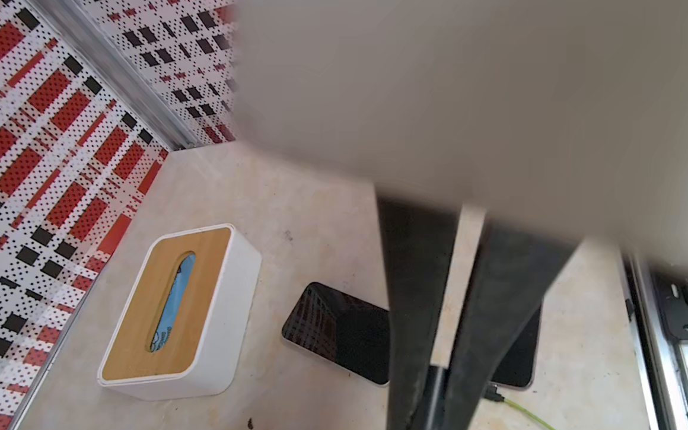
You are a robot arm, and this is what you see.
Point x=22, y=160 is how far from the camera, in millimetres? approximately 655 mm
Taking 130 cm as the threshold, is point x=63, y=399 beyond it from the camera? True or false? false
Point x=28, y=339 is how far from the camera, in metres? approximately 0.644 m
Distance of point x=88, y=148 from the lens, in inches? approximately 28.8 in
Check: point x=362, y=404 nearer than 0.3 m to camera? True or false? false
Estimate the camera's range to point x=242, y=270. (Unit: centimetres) approximately 52.0 cm
